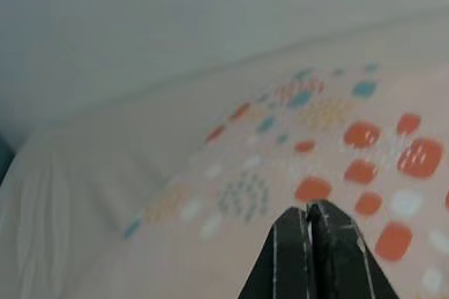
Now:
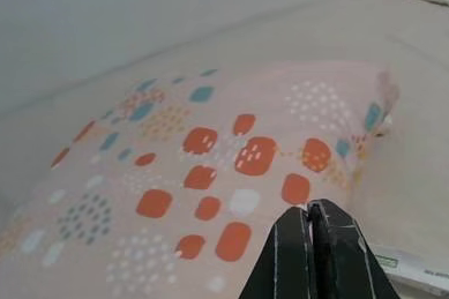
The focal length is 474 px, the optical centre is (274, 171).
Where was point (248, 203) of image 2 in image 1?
[410, 205]
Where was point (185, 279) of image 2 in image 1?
hidden
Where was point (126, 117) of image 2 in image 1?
[283, 103]
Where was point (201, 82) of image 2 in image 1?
[363, 77]
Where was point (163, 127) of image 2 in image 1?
[323, 117]
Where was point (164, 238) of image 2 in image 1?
hidden
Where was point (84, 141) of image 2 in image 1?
[241, 121]
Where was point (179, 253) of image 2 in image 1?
hidden
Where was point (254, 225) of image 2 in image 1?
[415, 228]
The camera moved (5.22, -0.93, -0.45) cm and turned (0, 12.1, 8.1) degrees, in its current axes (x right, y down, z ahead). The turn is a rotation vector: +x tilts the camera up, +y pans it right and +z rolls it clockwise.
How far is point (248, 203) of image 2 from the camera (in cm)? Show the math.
Same point in image 1: (410, 205)
Lens distortion: small
Corrected for the turn = (410, 205) rotated by (0, -12.1, -8.1) degrees = (310, 192)
Parallax in x = 310 - 248 = 62 px
Pixels from centre = 310 - 274 = 36 px
Depth = (focal length * move right - pixels from centre * move ahead) / parallax = (474 * 5.22 - 36 * (-0.45)) / 62 = (2474.28 - (-16.2)) / 62 = 2490.48 / 62 = 40.2 cm
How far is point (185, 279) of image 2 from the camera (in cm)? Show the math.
Same point in image 1: hidden, so can't triangulate
Depth ~ 35.1 cm
